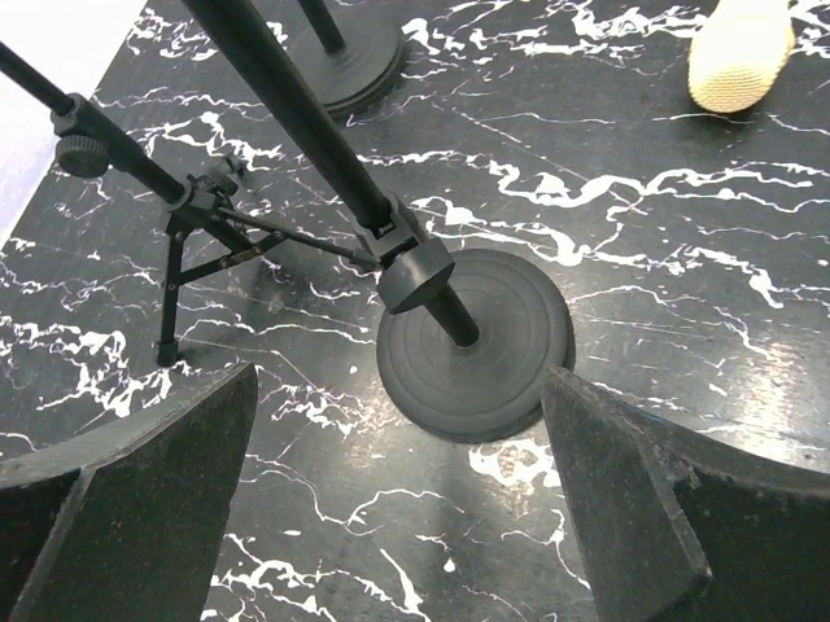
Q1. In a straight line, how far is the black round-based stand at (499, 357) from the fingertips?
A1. 14.0 cm

